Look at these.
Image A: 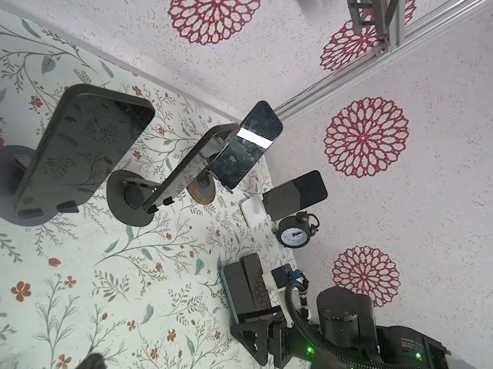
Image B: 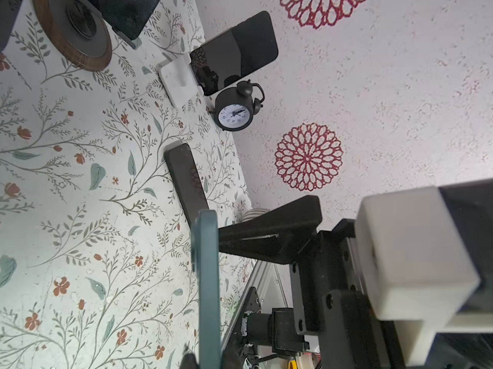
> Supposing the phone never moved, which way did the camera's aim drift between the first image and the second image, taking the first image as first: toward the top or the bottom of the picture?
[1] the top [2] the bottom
2
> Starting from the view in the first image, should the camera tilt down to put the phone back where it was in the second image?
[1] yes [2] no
1
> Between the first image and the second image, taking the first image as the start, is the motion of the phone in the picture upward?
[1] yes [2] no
1
